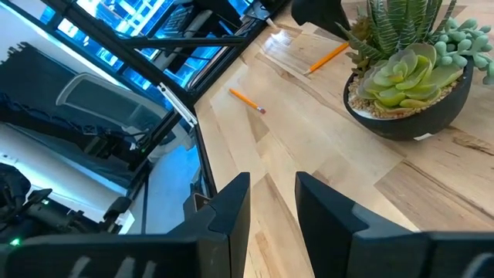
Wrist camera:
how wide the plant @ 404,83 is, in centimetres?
Around 6 cm.
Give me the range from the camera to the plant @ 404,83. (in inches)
Around 8 in.
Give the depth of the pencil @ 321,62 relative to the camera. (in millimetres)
Around 412 mm.
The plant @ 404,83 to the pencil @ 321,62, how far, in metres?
Around 0.23 m.
